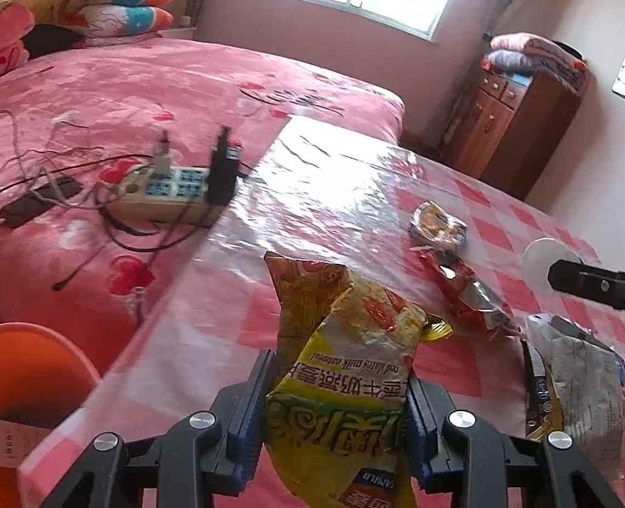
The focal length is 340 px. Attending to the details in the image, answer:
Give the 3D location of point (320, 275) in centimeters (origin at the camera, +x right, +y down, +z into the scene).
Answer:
(0.3, 0.7, 11.1)

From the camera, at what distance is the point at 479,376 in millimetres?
212

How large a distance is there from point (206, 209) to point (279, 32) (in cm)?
259.0

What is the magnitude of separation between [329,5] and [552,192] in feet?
6.952

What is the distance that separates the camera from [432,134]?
2490mm

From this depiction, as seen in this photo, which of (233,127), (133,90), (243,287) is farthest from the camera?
(133,90)

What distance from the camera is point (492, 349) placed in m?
0.237

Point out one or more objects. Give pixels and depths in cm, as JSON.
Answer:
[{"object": "counter", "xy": [239, 329], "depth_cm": 19.7}]

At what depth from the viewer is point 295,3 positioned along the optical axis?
2.150 metres

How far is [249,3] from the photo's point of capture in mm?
2189

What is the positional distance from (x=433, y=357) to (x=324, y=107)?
878 millimetres

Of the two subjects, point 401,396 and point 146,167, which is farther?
point 146,167

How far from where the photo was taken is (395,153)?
1.677 ft

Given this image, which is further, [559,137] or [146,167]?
[559,137]

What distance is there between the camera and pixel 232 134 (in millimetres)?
645

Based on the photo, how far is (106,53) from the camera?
108.3 centimetres

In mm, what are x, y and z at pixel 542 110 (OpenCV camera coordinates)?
(1119, -734, 1264)

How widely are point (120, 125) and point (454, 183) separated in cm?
66.1
